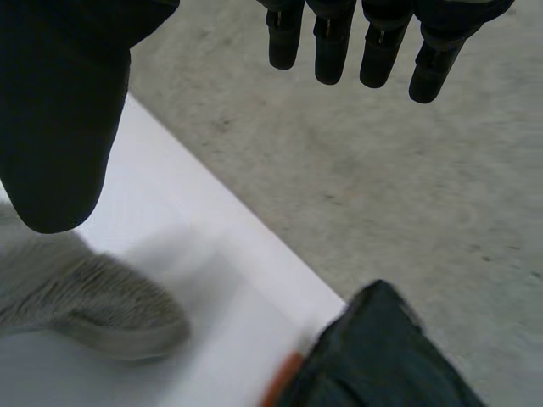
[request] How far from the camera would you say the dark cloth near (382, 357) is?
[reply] approximately 8.7 in
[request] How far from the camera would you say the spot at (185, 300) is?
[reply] approximately 11.1 in
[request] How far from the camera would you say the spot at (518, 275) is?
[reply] approximately 19.0 in
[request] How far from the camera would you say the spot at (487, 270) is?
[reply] approximately 19.4 in
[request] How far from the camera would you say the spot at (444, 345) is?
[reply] approximately 21.2 in
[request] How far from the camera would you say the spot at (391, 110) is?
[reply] approximately 18.9 in
